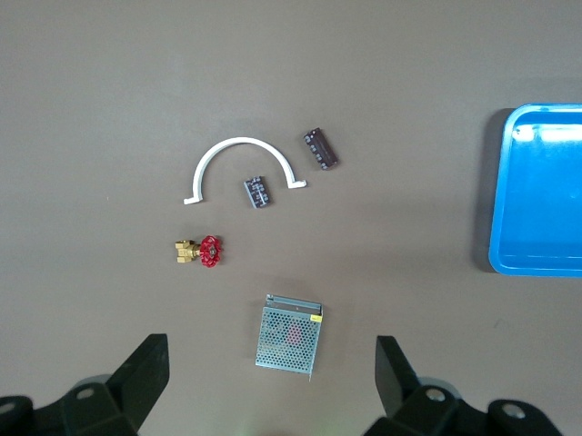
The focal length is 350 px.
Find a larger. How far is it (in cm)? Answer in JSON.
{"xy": [320, 148], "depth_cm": 54.5}
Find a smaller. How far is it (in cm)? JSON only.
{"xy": [259, 193], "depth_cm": 56.0}
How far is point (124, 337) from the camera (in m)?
0.646
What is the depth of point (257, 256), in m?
0.605
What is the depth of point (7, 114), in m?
0.583
